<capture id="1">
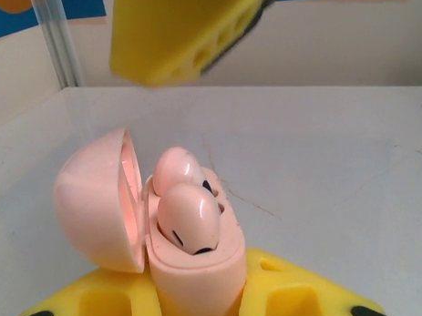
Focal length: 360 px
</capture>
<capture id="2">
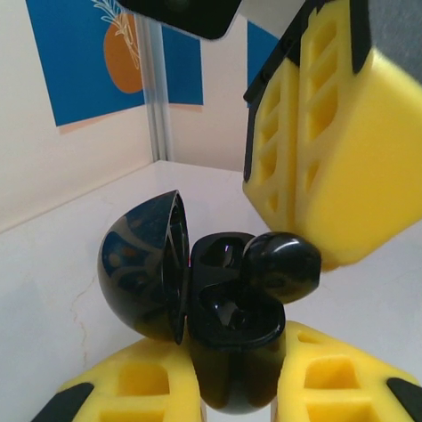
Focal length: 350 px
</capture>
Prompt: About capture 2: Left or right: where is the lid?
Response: left

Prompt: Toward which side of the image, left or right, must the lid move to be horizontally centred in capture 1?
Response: right

